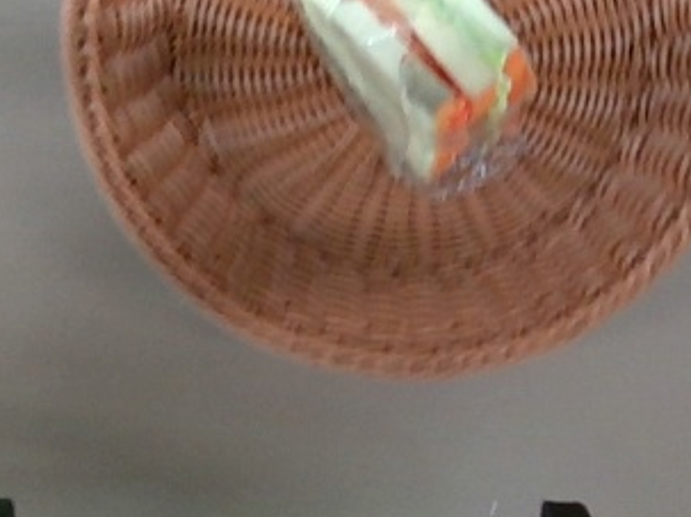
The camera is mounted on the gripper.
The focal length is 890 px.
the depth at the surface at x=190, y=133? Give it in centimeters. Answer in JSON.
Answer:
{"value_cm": 42.0}
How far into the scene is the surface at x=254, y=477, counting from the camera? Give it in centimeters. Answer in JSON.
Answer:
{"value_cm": 51.6}
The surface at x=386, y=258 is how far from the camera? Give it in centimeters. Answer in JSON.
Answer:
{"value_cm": 44.1}
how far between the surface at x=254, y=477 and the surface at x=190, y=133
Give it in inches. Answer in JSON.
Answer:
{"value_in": 8.3}
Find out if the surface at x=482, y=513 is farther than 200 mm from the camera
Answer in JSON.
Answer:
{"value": true}
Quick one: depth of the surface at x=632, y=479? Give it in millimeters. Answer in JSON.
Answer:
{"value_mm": 510}
